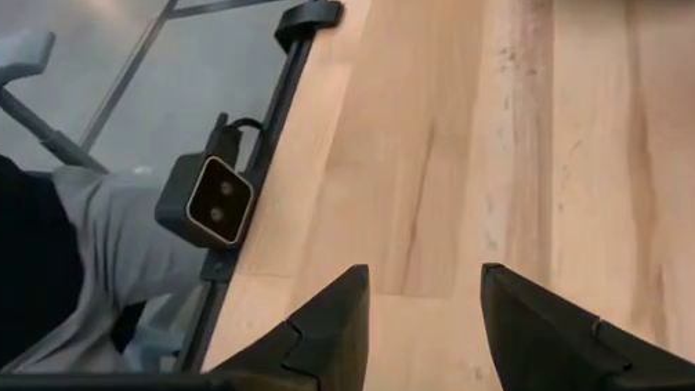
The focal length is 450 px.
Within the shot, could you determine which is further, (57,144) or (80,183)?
(57,144)

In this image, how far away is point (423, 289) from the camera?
0.753 ft

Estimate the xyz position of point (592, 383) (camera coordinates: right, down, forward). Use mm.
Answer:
(33, 25, 57)

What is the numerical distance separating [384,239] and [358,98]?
0.375 ft

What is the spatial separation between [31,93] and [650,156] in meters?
2.91

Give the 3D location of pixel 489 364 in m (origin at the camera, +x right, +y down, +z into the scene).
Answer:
(0.066, 0.077, 0.199)

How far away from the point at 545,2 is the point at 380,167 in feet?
0.53

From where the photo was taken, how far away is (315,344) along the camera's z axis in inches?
2.60

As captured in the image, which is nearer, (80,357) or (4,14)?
(80,357)

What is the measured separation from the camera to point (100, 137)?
201.1cm

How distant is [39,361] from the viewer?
596mm

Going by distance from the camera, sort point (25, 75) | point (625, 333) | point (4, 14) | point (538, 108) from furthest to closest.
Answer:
point (4, 14)
point (25, 75)
point (538, 108)
point (625, 333)

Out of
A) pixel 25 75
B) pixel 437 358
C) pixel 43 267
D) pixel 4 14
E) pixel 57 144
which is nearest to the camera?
pixel 437 358

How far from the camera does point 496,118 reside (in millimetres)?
266

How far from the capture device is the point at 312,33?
37.6 centimetres

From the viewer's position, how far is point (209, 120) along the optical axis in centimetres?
178.2

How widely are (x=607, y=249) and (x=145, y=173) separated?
0.72 m

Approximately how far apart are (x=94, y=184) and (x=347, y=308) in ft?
2.55

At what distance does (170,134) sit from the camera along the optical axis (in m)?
1.83

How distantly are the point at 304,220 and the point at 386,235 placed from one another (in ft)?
0.18

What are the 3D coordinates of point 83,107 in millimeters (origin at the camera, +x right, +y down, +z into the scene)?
(-1220, -410, 2187)

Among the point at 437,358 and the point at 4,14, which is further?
the point at 4,14

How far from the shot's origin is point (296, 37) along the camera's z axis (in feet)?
1.26
